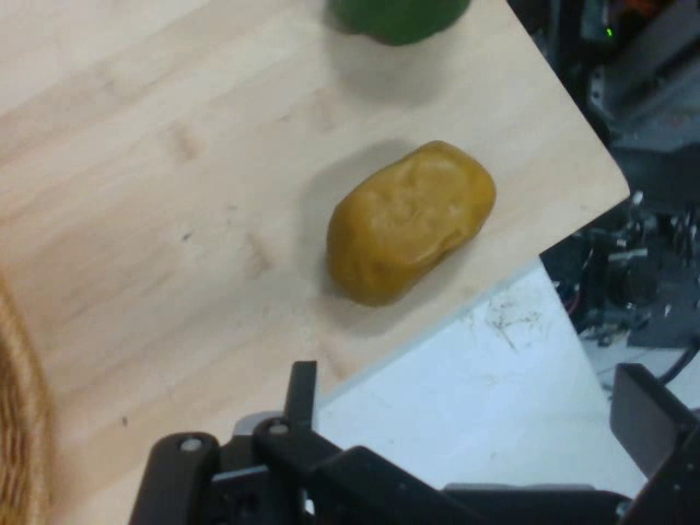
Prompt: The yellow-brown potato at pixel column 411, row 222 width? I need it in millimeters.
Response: 52 mm

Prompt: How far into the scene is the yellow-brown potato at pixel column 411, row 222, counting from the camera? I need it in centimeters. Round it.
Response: 31 cm

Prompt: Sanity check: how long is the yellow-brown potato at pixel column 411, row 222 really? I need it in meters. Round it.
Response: 0.09 m

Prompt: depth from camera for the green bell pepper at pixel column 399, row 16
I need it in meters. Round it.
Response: 0.33 m

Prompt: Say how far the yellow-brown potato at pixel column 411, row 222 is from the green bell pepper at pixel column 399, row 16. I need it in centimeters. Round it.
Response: 11 cm

